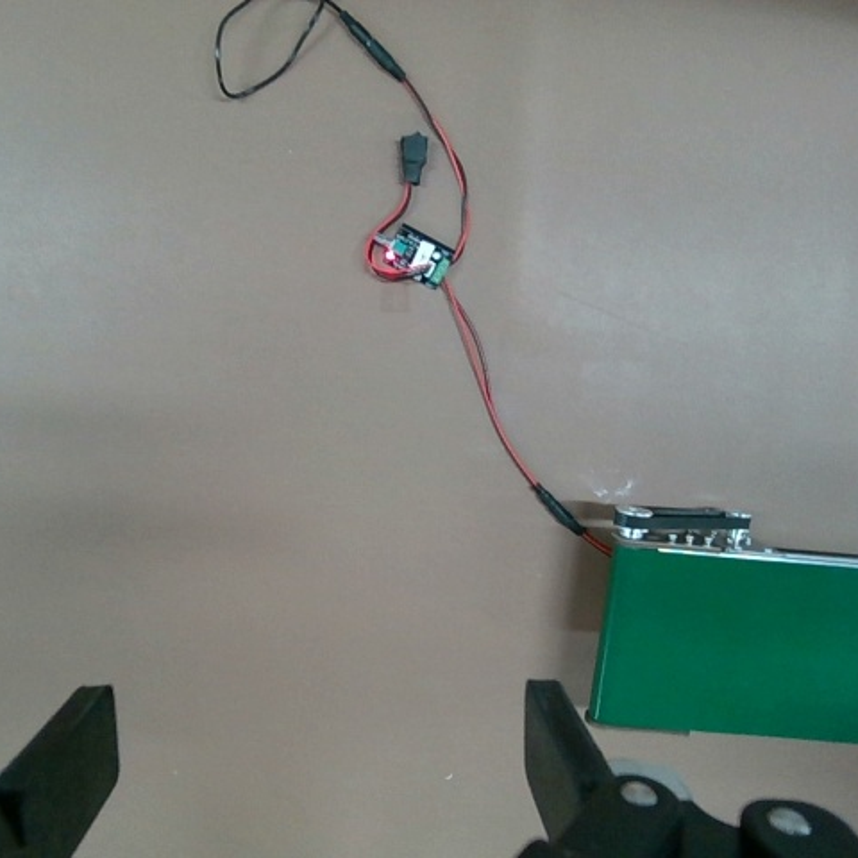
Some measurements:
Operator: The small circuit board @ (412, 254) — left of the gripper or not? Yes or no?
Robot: No.
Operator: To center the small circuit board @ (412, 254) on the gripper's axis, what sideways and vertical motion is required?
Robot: 45mm to the right, then 174mm up.
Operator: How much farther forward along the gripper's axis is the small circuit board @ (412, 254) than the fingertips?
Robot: 411mm.
